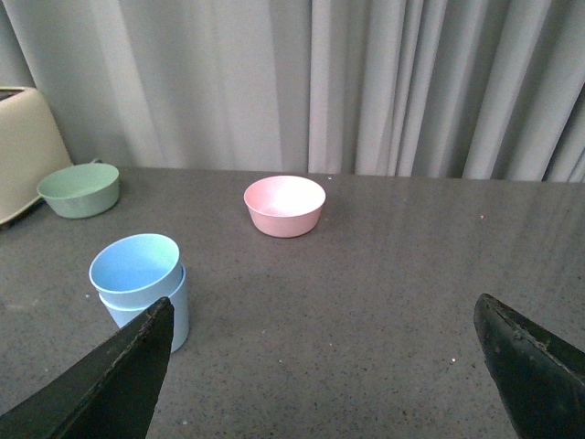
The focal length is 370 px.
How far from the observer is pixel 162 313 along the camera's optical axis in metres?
0.091

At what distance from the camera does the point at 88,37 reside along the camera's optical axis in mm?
617

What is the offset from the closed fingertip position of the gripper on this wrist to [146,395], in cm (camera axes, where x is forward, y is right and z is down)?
(-1.6, -4.2, 1.7)

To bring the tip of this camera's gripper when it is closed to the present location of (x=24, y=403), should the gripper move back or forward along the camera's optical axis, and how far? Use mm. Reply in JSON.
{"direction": "back", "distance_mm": 38}

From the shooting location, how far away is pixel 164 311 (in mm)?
93

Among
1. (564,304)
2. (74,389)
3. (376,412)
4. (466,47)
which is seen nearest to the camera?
(74,389)

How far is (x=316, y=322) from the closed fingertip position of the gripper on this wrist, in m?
0.311

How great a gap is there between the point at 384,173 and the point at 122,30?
0.516m

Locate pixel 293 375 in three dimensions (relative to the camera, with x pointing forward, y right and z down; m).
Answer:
(0.345, 0.001, 0.144)

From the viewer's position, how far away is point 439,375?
0.345 metres

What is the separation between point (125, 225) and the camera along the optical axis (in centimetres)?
56.5

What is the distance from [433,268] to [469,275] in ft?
0.144

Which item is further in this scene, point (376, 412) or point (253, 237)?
point (253, 237)

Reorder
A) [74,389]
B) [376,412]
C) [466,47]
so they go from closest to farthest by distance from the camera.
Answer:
[74,389] → [376,412] → [466,47]

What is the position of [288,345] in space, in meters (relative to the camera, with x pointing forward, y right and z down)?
(0.373, -0.004, 0.125)

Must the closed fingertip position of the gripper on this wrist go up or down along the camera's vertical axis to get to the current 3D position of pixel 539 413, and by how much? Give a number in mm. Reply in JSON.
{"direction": "down", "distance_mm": 18}

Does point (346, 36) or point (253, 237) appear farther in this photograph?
point (346, 36)

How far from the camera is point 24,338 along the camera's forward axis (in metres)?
0.383

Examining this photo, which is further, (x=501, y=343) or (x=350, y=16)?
(x=350, y=16)

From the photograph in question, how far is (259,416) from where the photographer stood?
0.312 metres

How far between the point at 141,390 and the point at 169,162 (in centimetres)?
70.8

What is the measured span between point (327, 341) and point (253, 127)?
0.439 meters

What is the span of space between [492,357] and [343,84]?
0.592 m

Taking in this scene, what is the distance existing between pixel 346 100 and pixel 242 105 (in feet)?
0.612

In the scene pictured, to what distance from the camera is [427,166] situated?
2.327ft

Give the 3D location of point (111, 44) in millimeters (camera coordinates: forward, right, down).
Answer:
(607, -304, -302)

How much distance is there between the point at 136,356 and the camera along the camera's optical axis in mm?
78
